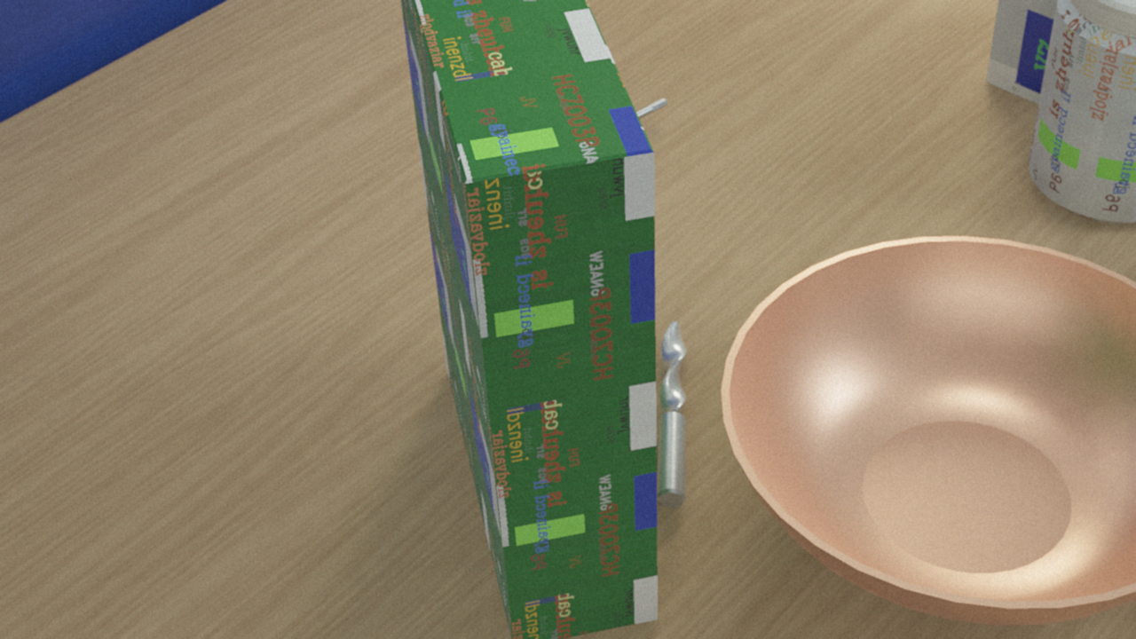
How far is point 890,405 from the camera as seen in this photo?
68.2 cm

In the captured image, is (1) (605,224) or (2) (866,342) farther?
(2) (866,342)

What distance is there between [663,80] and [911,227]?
17.4 cm

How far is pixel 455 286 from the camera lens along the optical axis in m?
0.57

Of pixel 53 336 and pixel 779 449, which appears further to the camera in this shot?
pixel 53 336

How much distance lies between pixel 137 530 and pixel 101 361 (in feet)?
0.35

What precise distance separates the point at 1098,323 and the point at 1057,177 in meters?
0.12

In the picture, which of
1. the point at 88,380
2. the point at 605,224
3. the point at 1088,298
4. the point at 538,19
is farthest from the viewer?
the point at 88,380

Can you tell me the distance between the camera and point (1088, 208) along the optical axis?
76.6 cm

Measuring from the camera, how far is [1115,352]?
0.66 meters

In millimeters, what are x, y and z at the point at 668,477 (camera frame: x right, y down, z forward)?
(40, 63, 650)

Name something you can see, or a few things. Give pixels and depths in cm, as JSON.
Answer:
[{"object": "bowl", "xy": [949, 425], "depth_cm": 67.5}]

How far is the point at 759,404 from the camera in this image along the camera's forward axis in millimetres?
647

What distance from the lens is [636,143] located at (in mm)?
470

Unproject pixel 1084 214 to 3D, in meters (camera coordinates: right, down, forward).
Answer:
(0.243, -0.050, 0.770)

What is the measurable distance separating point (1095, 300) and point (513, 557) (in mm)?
271

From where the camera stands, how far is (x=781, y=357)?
665 millimetres

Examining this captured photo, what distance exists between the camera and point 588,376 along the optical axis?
1.707 ft
